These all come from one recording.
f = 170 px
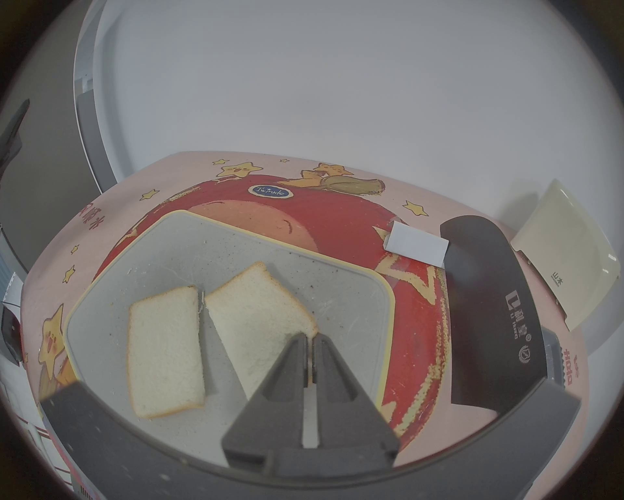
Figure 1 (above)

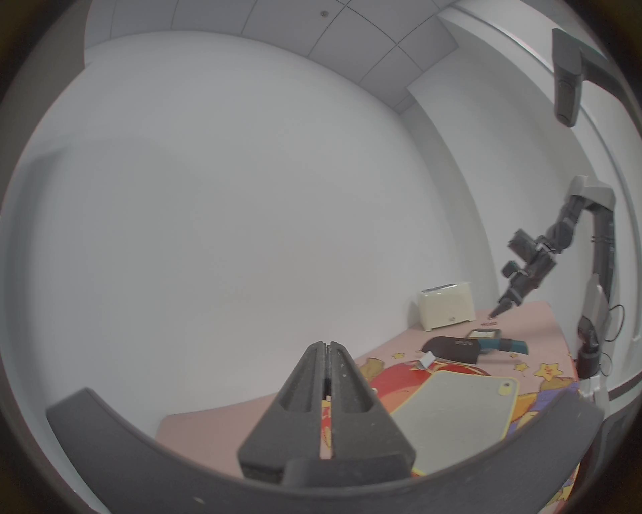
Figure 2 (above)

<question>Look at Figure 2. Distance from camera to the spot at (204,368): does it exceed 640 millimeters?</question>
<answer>No.</answer>
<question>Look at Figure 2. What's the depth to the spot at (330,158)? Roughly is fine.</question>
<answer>726 millimeters.</answer>
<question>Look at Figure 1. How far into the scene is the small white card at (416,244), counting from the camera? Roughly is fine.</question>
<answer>143 millimeters.</answer>
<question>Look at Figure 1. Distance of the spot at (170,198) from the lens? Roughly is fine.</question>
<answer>204 millimeters.</answer>
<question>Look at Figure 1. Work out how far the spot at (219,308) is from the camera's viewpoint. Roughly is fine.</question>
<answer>93 millimeters.</answer>
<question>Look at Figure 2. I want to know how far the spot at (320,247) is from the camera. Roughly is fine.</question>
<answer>578 millimeters.</answer>
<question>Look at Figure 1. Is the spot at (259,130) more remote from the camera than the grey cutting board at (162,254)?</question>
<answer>Yes.</answer>
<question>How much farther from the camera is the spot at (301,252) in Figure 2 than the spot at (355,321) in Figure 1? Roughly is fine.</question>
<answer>432 millimeters.</answer>
